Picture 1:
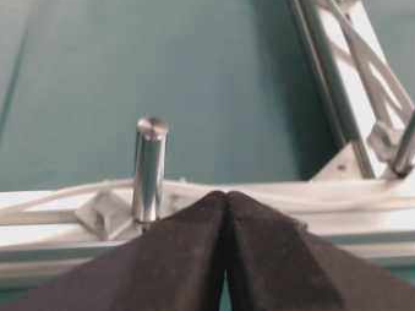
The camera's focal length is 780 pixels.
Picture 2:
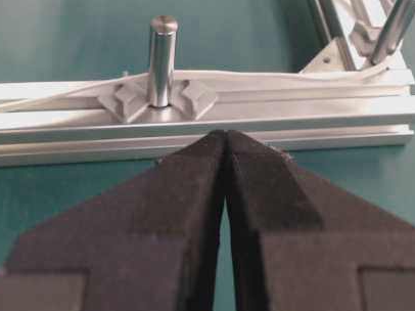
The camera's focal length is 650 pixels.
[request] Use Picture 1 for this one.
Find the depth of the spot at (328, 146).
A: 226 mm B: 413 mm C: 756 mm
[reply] B
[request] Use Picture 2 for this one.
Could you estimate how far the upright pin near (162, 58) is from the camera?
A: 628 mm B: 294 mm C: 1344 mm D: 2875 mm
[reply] B
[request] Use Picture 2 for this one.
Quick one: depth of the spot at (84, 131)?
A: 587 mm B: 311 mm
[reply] B
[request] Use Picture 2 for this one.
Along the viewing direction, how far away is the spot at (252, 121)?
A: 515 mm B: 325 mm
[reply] B
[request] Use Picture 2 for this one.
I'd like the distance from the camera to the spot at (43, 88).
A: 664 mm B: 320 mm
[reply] B
